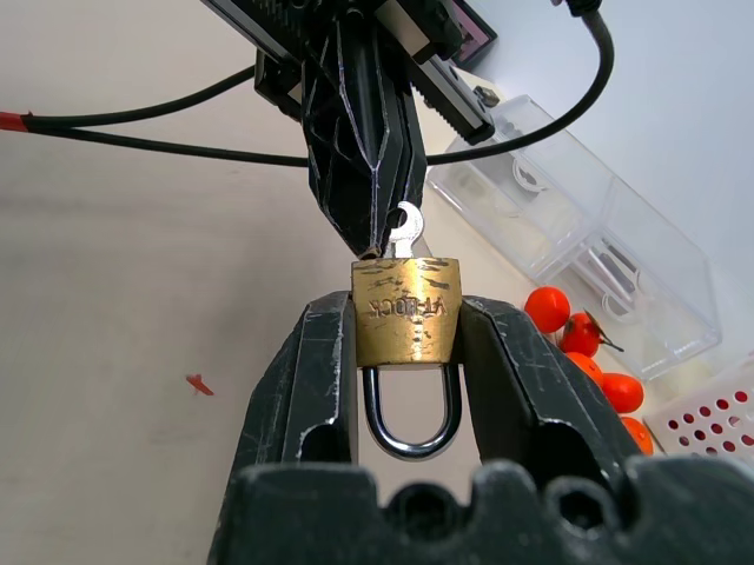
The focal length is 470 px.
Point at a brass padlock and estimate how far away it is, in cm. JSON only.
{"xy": [407, 313], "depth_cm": 9.8}
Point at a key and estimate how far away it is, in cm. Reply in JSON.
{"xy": [404, 232], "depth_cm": 11.5}
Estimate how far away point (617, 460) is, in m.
0.064
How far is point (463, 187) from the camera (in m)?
0.471
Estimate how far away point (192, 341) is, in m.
0.241
